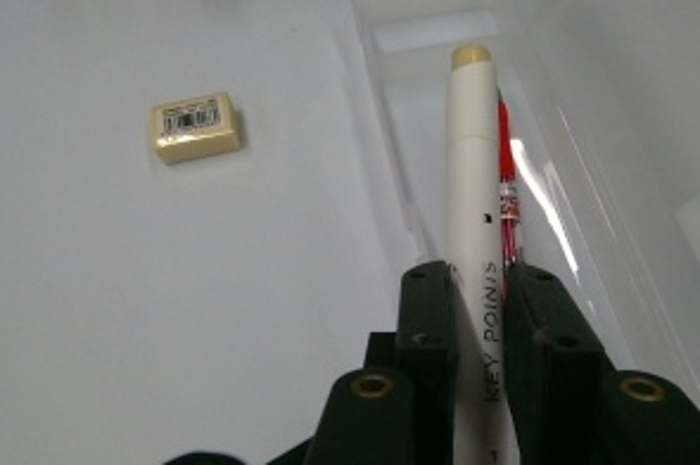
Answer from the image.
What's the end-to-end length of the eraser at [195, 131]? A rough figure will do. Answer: 3 centimetres
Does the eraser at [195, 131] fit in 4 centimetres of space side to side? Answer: yes
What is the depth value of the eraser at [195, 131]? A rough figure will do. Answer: 21 centimetres
